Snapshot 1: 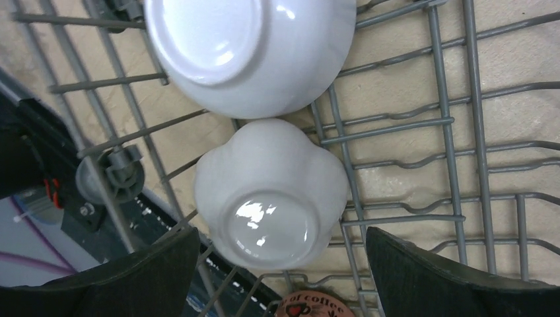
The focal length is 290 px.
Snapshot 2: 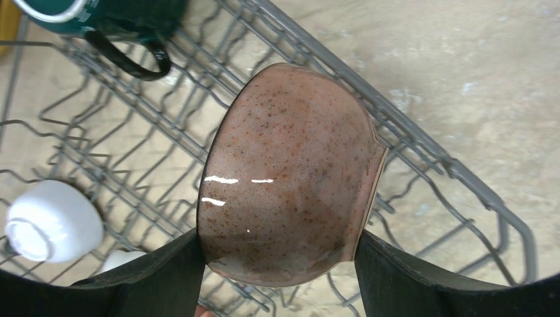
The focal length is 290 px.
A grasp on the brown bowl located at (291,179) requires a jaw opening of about 7.2 centimetres.
